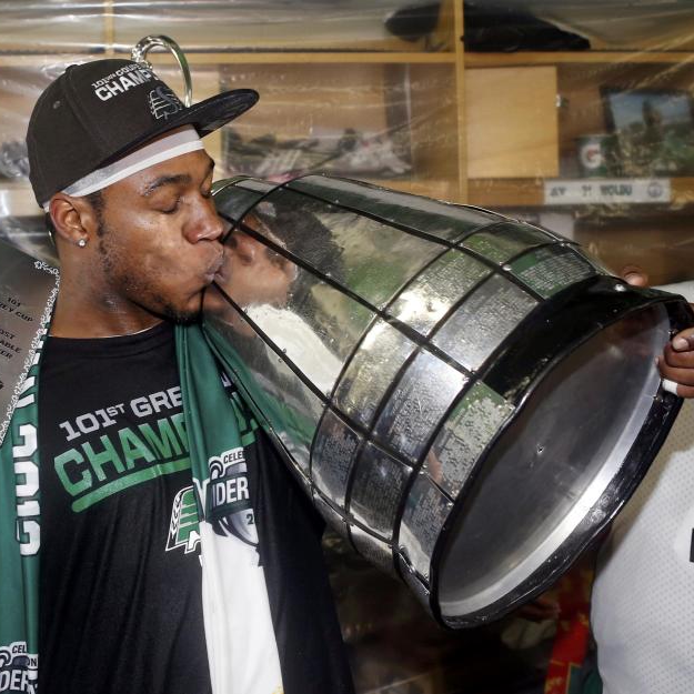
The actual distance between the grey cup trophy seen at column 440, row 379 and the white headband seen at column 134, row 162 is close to 0.5 m.
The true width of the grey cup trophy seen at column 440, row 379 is 0.4 m.
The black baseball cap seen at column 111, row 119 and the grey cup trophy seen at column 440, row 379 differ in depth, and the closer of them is the grey cup trophy.
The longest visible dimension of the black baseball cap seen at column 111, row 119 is 0.3 m.
